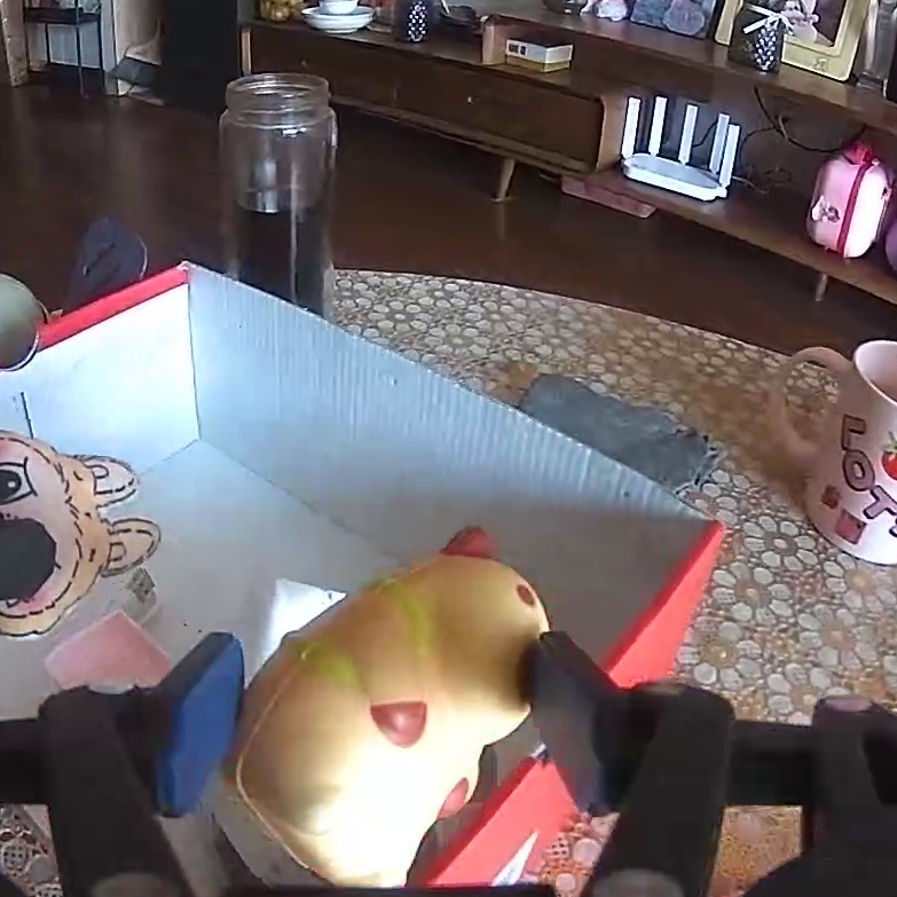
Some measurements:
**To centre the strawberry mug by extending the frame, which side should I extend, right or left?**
right

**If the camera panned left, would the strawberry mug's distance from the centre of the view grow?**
yes

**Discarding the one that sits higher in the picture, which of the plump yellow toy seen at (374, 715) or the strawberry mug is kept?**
the plump yellow toy

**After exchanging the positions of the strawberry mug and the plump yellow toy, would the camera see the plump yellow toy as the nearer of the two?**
no

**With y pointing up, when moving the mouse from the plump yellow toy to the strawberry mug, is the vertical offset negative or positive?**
positive

